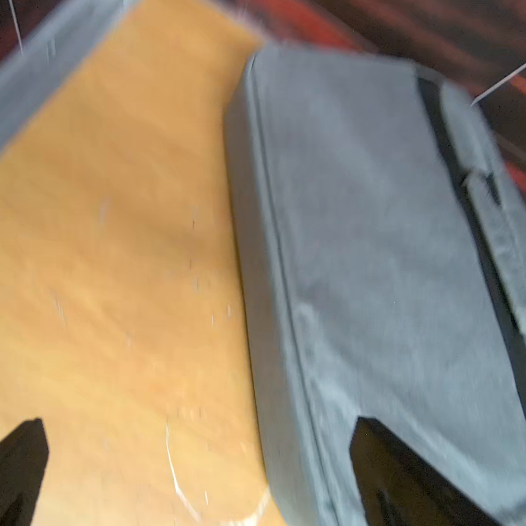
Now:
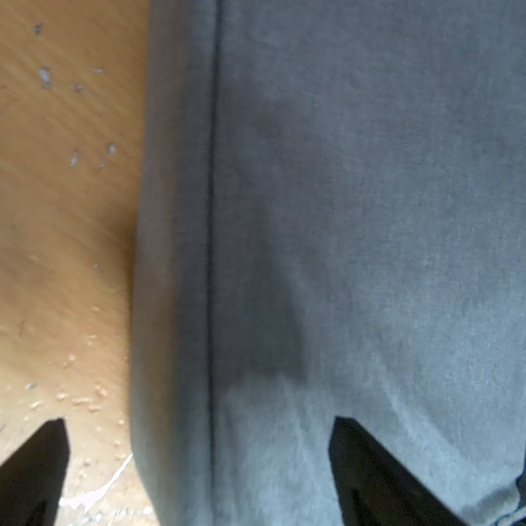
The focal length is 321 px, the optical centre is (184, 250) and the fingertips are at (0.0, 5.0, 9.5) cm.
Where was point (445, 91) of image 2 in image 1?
[393, 255]
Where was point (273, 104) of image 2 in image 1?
[310, 286]
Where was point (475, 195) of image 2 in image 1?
[430, 301]
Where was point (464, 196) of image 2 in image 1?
[424, 303]
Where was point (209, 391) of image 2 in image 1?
[310, 420]
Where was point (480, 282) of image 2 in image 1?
[451, 349]
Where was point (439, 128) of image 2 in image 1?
[396, 273]
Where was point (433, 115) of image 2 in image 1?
[390, 267]
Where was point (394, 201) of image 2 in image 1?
[382, 315]
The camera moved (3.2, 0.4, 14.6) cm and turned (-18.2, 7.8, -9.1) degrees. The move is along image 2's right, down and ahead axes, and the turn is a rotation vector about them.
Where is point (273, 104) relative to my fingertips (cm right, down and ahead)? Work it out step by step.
Match in image 1: (310, 286)
Lens distortion: small, but non-square pixels can throw off triangulation
Depth ~ 10.0 cm
Right of the camera ~ 2.8 cm
Down from the camera ~ -4.3 cm
Offset = (right, down, depth) - fingertips = (2.8, -4.3, 10.0) - (0.0, 5.0, 9.5) = (2.8, -9.3, 0.5) cm
Would the fingertips close on that exact spot? no
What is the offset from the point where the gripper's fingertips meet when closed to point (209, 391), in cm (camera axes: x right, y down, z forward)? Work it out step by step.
Match in image 1: (310, 420)
Lens distortion: small, but non-square pixels can throw off triangulation
Depth ~ 10.5 cm
Right of the camera ~ 0.8 cm
Down from the camera ~ 4.3 cm
Offset = (right, down, depth) - fingertips = (0.8, 4.3, 10.5) - (0.0, 5.0, 9.5) = (0.8, -0.7, 1.0) cm
Would the fingertips close on that exact spot? maybe
